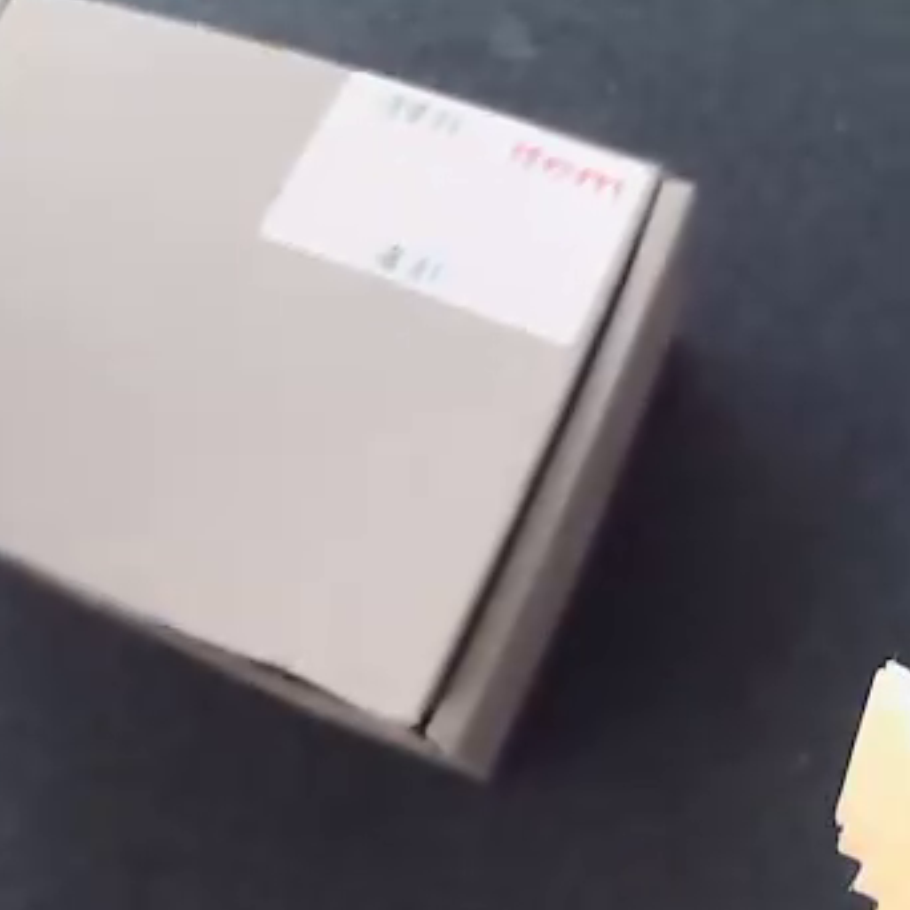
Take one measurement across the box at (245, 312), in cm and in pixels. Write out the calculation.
Real span ≈ 12.4 cm
Edges: (114, 614), (350, 72)
Span in the image = sqrt((350 - 114)^2 + (614 - 72)^2) = 591 px
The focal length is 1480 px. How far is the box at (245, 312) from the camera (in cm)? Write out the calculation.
Depth = focal length * real span / span in the image = 1480 * 12.4 / 591 = 31.1 cm
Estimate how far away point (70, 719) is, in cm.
37.8
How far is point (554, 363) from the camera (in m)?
0.274
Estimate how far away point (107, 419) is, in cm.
29.3
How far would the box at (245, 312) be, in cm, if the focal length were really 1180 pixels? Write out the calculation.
Depth = focal length * real span / span in the image = 1180 * 12.4 / 591 = 24.8 cm
